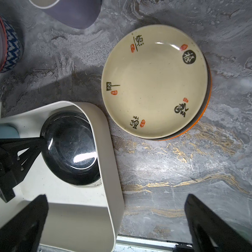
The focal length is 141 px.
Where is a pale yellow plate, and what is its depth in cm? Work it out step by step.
Pixel: (154, 82)
Edges: (104, 66), (209, 98)
Span in the image = sqrt((209 - 104)**2 + (98 - 66)**2) = 110 px
Actual span ~ 15.9 cm
Depth = focal length * actual span / span in the image = 141 * 15.9 / 110 = 20.4 cm
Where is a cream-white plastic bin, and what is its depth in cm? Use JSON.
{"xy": [74, 218], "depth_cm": 32.6}
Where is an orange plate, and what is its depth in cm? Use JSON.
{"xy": [205, 111], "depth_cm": 21.6}
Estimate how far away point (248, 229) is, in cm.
21.8
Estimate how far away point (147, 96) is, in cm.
23.2
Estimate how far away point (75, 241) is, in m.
0.274
